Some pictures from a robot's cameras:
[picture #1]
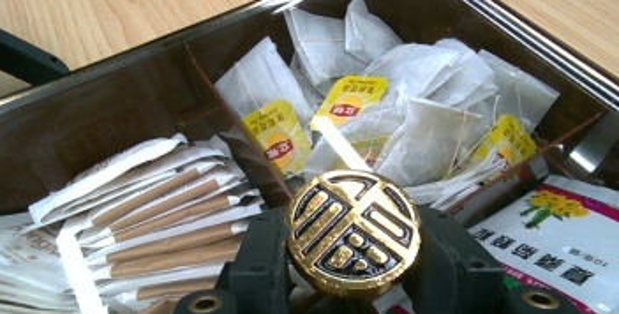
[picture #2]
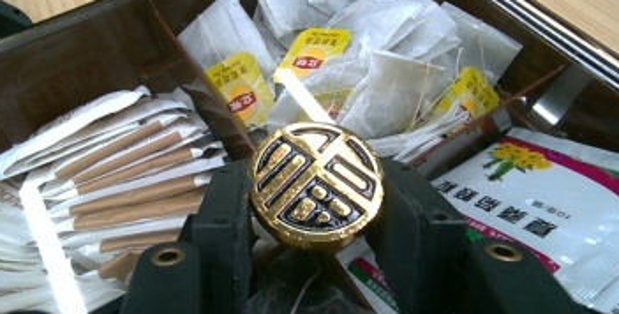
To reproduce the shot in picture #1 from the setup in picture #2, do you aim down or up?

Up

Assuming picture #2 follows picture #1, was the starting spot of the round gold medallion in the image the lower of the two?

Yes

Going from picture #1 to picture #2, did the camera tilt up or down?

Down

